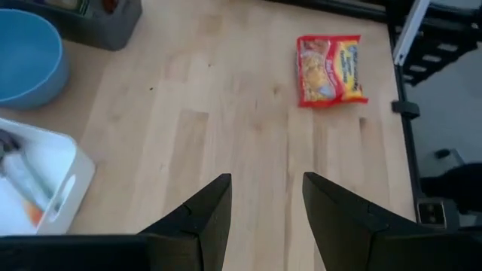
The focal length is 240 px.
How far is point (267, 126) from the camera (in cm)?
42.8
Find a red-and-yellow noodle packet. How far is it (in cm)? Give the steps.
Pixel: (330, 86)
Edge pixels: (298, 72), (357, 69)
Apparent size = sqrt((357 - 298)^2 + (72 - 69)^2) = 59 px
True size ≈ 10.4 cm
Distance from the camera = focal length * true size / apparent size = 240 * 10.4 / 59 = 42.3 cm
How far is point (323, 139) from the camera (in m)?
0.436
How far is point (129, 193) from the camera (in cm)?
36.1
